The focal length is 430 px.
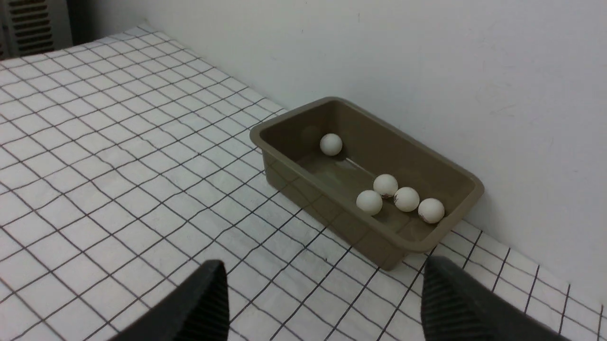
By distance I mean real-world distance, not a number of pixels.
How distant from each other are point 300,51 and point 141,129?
310mm

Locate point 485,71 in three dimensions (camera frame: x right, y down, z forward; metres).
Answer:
(0.240, -0.148, 0.599)

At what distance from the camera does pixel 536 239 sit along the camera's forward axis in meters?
0.66

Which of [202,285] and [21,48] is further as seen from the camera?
[21,48]

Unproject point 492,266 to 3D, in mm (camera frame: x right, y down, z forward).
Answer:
(267, 132, 642)

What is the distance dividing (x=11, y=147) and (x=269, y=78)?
0.45 m

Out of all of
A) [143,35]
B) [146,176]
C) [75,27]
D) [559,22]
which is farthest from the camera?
[75,27]

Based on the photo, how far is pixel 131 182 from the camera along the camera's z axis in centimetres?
60.7

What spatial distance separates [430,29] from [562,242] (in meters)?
0.36

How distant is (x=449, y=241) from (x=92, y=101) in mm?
626

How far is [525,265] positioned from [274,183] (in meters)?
0.40

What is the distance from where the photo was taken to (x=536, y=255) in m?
0.67

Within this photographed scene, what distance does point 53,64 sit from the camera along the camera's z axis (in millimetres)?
786

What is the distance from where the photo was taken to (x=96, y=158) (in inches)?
24.68

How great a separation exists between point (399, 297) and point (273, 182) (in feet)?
0.81

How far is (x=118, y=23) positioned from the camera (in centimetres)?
111.6

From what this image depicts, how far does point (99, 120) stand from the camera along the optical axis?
27.38 inches

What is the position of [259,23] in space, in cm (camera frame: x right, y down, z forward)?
(-10.1, -29.5, 82.0)

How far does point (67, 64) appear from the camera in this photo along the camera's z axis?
79.3 cm

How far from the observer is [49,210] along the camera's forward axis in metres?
0.54

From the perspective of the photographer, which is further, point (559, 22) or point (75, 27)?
point (75, 27)

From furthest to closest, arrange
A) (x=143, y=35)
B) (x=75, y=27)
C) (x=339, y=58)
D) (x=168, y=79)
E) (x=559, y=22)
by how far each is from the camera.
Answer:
1. (x=75, y=27)
2. (x=143, y=35)
3. (x=168, y=79)
4. (x=339, y=58)
5. (x=559, y=22)

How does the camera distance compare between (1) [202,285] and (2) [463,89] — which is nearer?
(1) [202,285]
